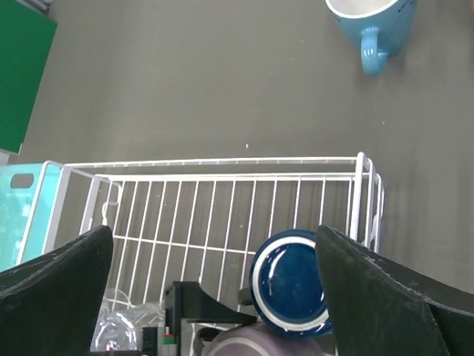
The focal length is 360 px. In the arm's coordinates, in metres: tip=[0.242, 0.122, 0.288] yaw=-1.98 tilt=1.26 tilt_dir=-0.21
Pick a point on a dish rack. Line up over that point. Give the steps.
Dish rack: pixel (189, 219)
Where the gripper would land: (347, 277)
Gap right in the image: about -0.205 m
Gap up in the image: about 0.085 m
Image right, in the arm's axes = (cos(yaw), sin(yaw)) = (cos(-1.98), sin(-1.98)) = (-0.398, -0.917)
Image up, in the arm's axes = (-sin(yaw), cos(yaw)) = (0.917, -0.398)
Move = gap right * image right + gap up * image up = -0.205 * (-0.398, -0.917) + 0.085 * (0.917, -0.398) = (0.160, 0.154) m
Goal = tip + move = (0.242, 0.122) + (0.160, 0.154) = (0.402, 0.276) m
Length of the move = sqrt(0.160^2 + 0.154^2) = 0.222 m
Already lined up (within 0.02 m)? 0.222 >= 0.02, so no
